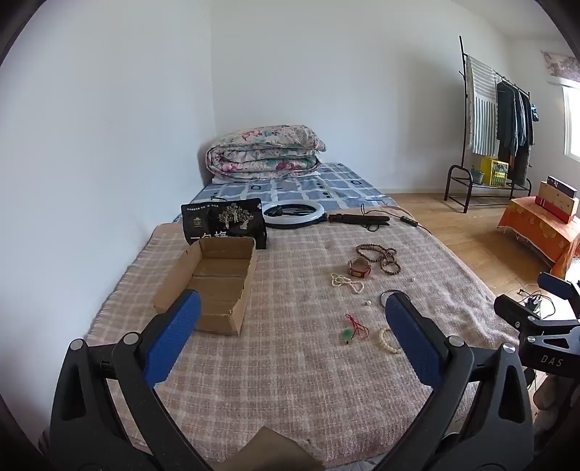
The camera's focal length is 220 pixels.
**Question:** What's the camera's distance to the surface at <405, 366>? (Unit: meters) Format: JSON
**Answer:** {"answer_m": 0.28}

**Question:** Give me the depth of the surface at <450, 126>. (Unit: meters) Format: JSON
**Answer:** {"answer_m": 1.70}

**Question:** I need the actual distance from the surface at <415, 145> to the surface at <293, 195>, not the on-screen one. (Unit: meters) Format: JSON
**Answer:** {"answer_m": 1.52}

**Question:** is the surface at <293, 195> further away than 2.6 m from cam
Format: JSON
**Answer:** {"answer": false}

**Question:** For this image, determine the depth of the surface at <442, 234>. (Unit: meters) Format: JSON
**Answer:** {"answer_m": 1.28}

